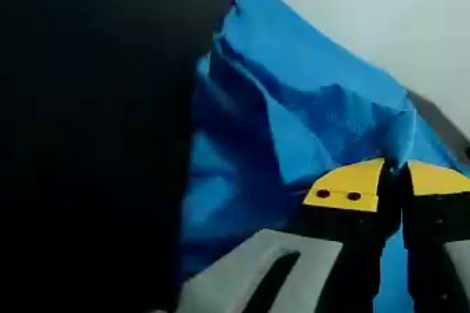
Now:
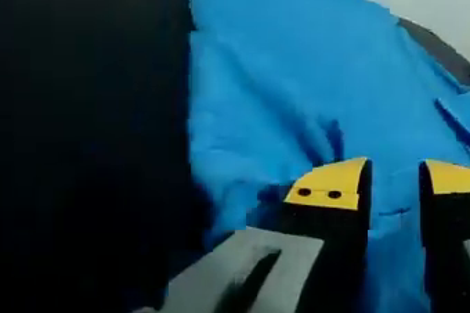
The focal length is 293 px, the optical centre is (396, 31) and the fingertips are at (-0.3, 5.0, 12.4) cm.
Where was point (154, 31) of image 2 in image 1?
[176, 62]
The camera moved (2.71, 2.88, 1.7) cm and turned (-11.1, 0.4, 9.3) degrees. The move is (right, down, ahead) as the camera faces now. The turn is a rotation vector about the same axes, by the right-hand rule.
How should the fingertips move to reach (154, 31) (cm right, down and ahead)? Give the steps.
In image 1: (176, 62)
Lens distortion: too large to triangulate
Depth ≈ 16.6 cm
Right of the camera ≈ -18.4 cm
Down from the camera ≈ 0.0 cm
Offset = (right, down, depth) - fingertips = (-18.4, 0.0, 16.6) - (-0.3, 5.0, 12.4) = (-18.1, -5.0, 4.2) cm
Between the fingers? no
